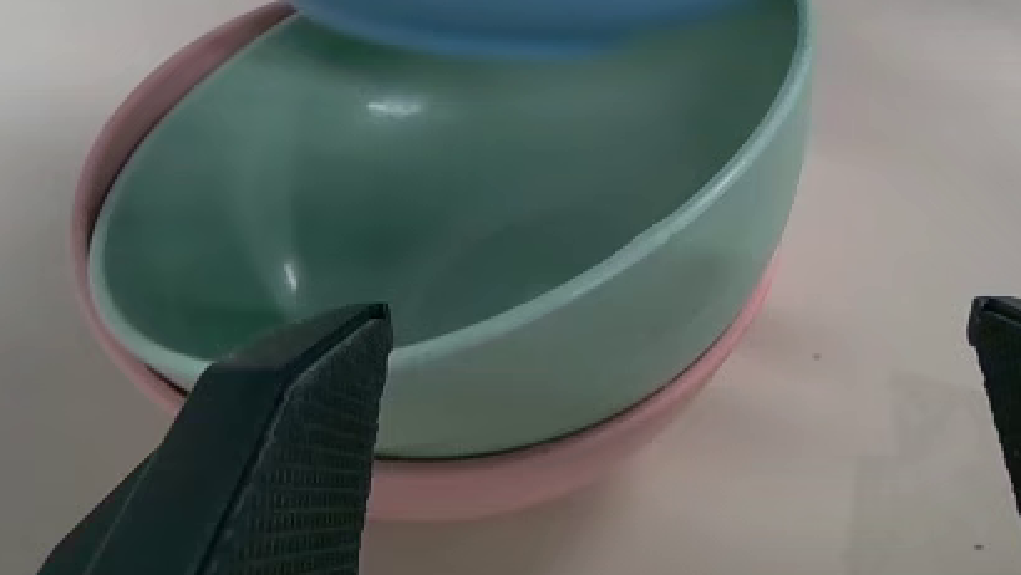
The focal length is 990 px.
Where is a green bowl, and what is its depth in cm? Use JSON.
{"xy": [454, 245], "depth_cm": 23.1}
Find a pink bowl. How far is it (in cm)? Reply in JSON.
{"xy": [521, 481], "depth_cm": 15.6}
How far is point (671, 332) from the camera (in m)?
0.15
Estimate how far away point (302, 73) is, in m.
0.23
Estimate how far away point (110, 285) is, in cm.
16.7
